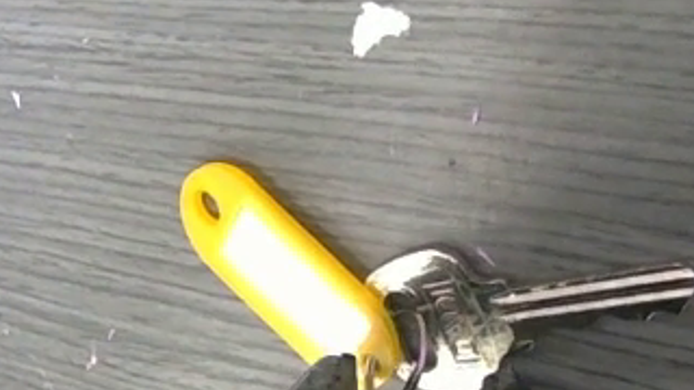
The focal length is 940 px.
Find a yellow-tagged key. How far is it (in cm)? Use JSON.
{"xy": [270, 258], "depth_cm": 15.4}
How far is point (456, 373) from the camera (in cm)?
14.6
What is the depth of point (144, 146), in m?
0.167
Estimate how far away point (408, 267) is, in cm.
14.7
